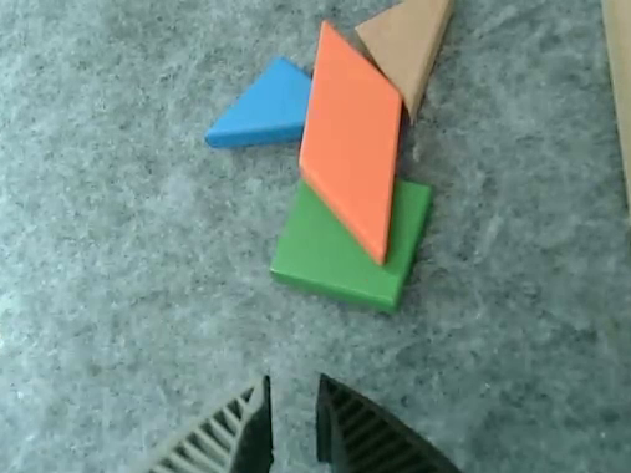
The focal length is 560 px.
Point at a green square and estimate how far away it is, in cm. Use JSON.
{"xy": [329, 268], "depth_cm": 13.9}
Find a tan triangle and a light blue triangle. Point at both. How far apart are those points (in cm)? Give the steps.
Tan triangle: pixel (410, 37), depth ~ 15.1 cm
Light blue triangle: pixel (260, 110), depth ~ 15.2 cm
Offset in the image plane ~ 4.4 cm
Depth offset = 15.2 - 15.1 = 0.1 cm
Straight-line distance = sqrt(offset in the image plane**2 + depth offset**2) = sqrt(4.4**2 + 0.1**2) = 4.4 cm
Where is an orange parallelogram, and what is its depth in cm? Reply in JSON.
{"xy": [351, 137], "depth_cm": 14.5}
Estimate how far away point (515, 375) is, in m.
0.133
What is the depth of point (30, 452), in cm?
14.8
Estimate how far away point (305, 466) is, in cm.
13.5
